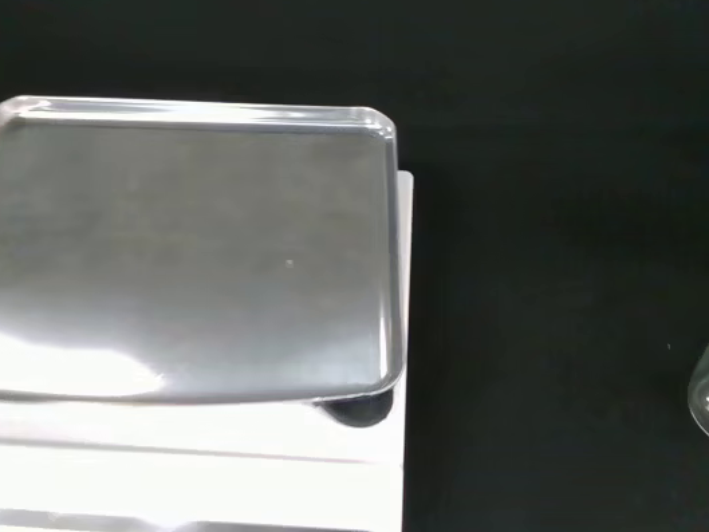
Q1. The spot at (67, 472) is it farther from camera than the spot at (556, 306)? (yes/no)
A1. no

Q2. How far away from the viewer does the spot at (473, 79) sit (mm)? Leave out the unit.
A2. 528

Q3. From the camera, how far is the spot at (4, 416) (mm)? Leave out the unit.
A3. 296

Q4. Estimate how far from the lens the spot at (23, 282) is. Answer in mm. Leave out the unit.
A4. 323

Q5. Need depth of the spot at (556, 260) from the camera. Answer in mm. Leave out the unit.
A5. 426

